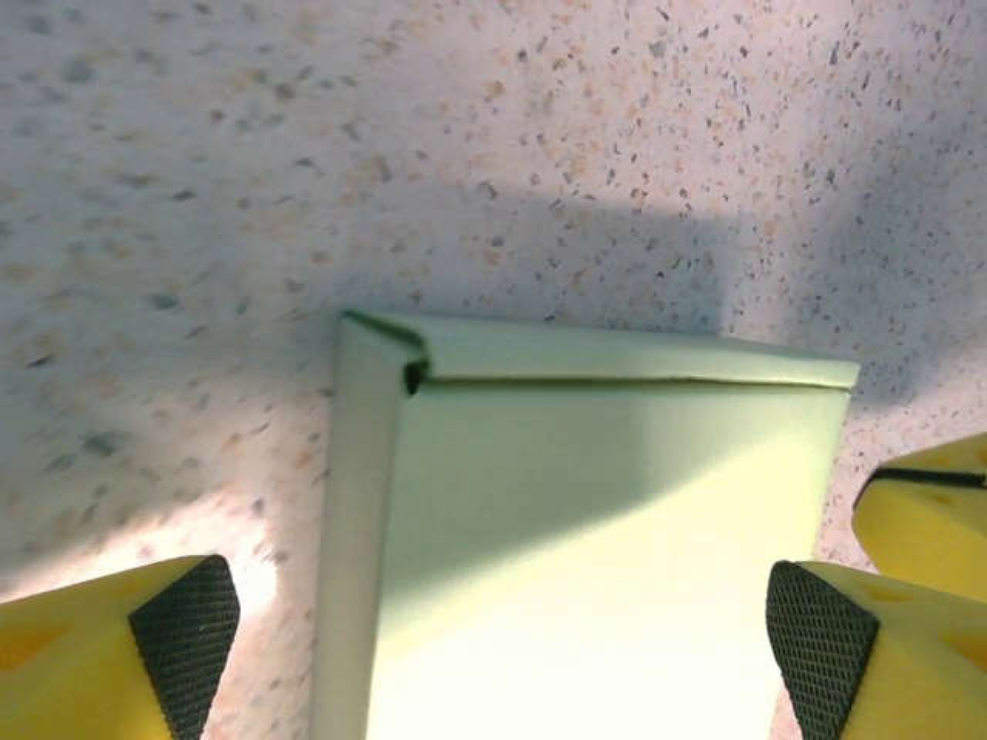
shift to point the jaws at the green paper box near (563, 507): right 1.0 cm, up 0.8 cm
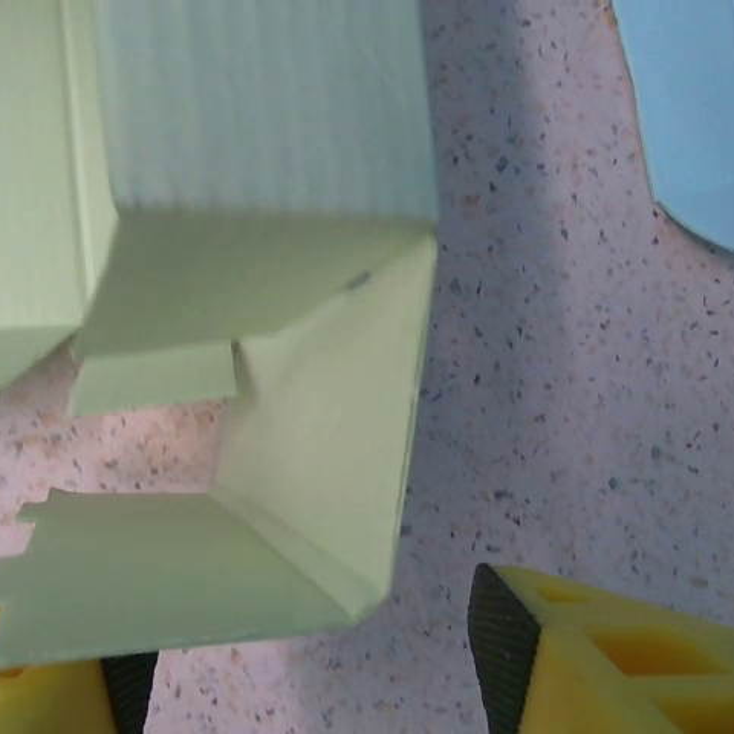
shift to point the jaws at the green paper box near (224, 230): left 1.0 cm, up 5.8 cm
